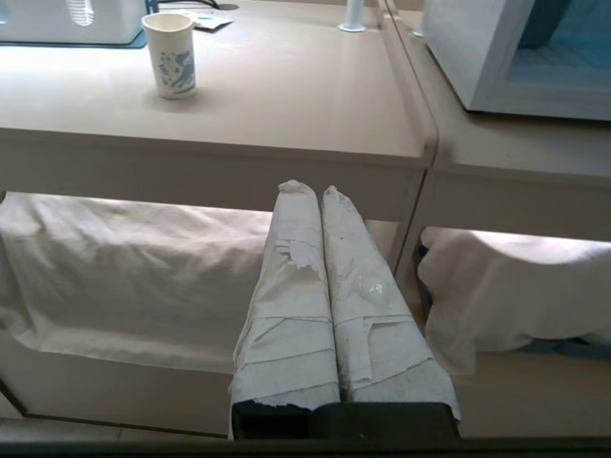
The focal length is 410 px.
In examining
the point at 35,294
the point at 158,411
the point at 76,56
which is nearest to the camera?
the point at 76,56

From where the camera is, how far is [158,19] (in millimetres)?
511

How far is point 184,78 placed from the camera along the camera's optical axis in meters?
0.529

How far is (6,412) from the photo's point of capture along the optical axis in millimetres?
1001

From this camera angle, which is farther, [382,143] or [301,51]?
[301,51]

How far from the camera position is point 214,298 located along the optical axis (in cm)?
78.2

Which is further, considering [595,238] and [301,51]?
[301,51]

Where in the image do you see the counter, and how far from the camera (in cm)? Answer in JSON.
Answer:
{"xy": [282, 114], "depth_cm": 52.7}

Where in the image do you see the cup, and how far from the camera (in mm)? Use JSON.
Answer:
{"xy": [170, 56], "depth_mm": 500}

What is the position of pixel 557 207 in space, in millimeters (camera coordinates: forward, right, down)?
(503, 297, -26)

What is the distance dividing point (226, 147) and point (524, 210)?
36.4 centimetres

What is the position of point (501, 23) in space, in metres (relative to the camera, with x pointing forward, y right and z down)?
(0.465, 0.216, -0.228)

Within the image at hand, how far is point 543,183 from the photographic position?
0.480 meters

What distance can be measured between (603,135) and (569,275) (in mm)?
296

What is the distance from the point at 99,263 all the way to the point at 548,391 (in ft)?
2.969

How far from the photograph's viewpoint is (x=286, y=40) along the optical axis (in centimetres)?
75.5

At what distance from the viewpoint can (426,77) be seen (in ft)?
1.926

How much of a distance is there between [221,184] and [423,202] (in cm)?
25.0

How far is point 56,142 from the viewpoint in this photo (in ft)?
1.548
